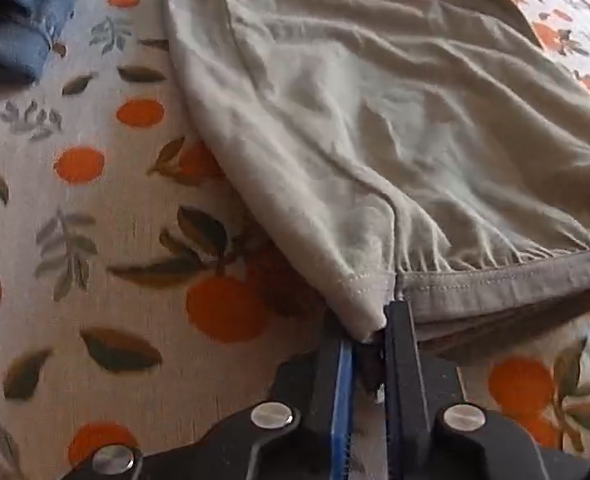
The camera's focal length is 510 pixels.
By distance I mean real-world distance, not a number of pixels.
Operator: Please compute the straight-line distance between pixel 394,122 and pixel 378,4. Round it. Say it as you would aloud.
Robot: Four inches
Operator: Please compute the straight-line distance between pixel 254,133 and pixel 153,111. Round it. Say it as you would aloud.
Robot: Two inches
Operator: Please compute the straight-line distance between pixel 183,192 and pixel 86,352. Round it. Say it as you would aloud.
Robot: Three inches
